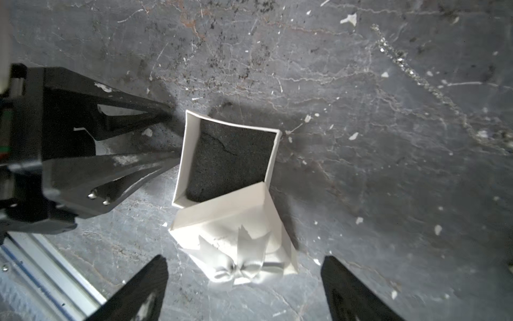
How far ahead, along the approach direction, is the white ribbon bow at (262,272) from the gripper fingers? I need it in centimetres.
1.8cm
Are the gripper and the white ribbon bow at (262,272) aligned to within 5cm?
yes
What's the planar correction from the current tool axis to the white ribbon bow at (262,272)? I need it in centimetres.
0.6cm to the right and 3.4cm down
